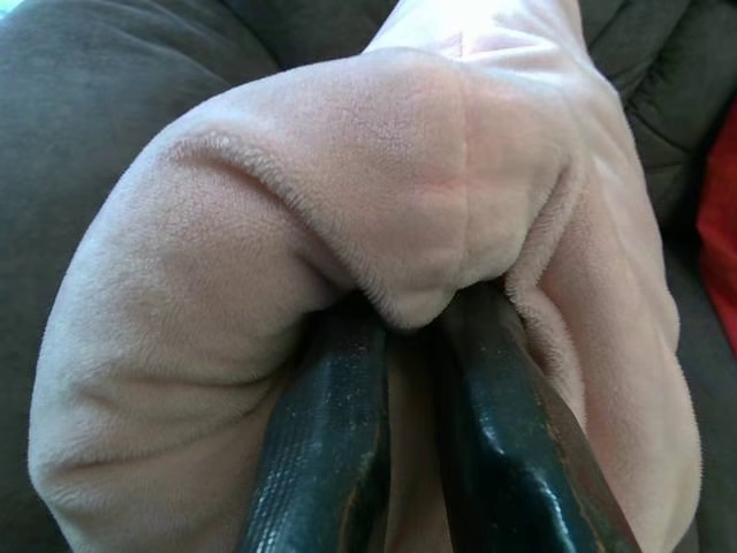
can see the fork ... 0.
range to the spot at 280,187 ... 6 centimeters.
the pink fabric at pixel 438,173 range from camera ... 7 centimeters.
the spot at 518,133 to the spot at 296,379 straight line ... 5 centimeters.
